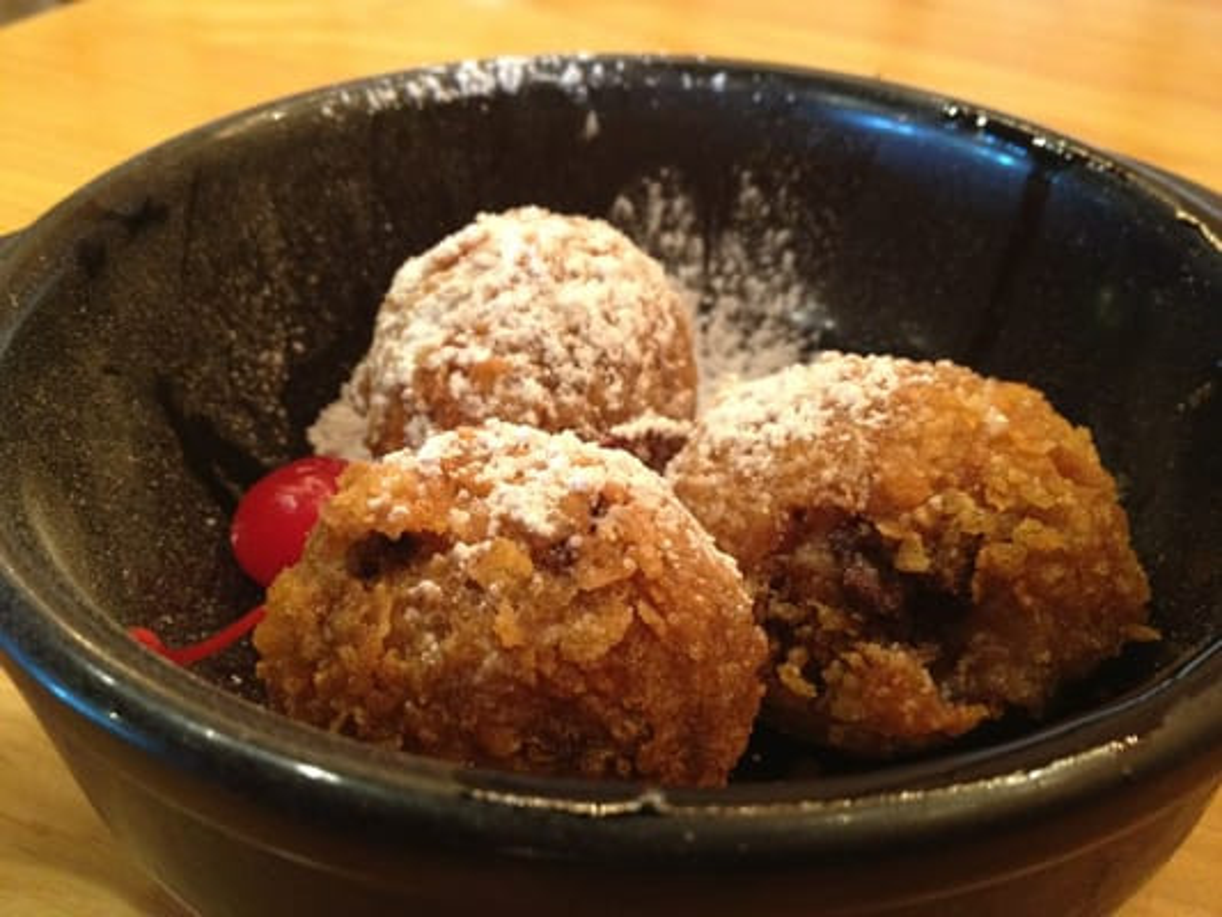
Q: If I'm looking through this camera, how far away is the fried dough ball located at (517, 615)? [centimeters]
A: Approx. 23 cm.
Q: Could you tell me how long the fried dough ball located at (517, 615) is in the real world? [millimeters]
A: Approx. 52 mm.
